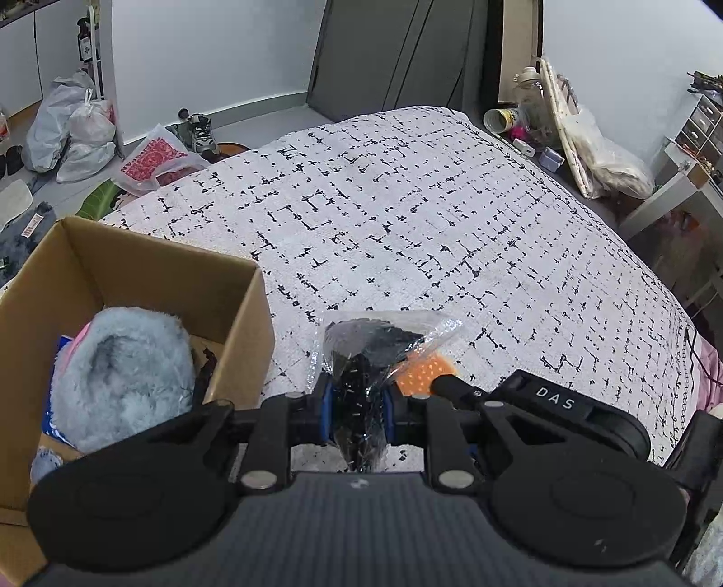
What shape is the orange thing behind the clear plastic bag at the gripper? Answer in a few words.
Rounded, like a disc or ball
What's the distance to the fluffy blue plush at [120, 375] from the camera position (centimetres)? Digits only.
12.8
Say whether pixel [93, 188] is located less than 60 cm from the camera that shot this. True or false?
false
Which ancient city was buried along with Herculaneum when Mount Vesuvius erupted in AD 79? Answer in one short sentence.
The city of Pompeii was buried by the eruption.
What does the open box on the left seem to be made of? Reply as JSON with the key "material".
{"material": "cardboard"}
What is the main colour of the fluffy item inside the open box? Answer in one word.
Grey
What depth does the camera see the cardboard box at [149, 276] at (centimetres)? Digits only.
16.5
